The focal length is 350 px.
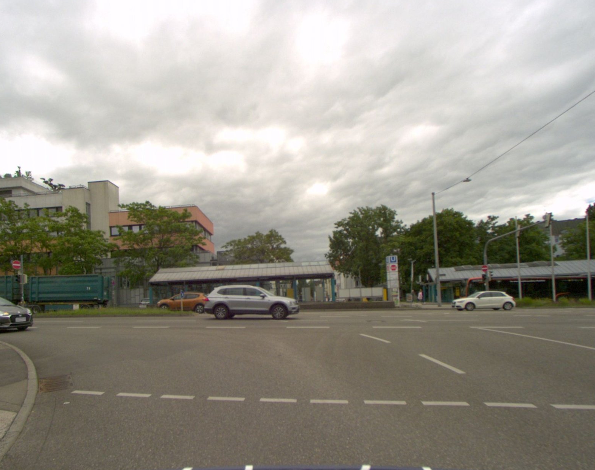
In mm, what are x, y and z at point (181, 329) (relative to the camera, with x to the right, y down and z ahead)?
(-4469, 3590, 12484)

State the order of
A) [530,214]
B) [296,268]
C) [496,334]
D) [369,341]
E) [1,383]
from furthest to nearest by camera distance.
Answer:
[530,214] → [296,268] → [496,334] → [369,341] → [1,383]

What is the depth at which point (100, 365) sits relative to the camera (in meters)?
6.64

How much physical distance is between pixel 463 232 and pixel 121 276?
55.0m

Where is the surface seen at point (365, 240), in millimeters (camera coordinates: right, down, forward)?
(13353, 1487, 74032)

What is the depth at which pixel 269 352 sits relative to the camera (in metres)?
7.84

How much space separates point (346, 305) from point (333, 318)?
1546 cm

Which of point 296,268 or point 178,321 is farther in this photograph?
point 296,268

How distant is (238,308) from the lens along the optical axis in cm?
1642

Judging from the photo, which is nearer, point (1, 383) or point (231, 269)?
point (1, 383)

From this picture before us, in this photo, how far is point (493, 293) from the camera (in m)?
26.5

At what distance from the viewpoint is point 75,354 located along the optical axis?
25.0ft

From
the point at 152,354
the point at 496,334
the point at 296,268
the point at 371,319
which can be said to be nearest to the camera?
the point at 152,354

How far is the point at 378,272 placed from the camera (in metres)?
81.6

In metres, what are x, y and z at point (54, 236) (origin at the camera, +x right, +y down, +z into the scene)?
(-34.67, -0.06, 45.73)

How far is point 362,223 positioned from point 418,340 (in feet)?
232

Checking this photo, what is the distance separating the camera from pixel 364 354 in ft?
24.6

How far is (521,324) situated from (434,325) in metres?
2.98

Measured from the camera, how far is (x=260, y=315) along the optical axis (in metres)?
15.8

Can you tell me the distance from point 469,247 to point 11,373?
7472cm

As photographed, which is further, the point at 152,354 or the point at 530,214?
the point at 530,214

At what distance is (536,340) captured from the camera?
29.2 feet

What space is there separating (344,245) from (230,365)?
72.3 m
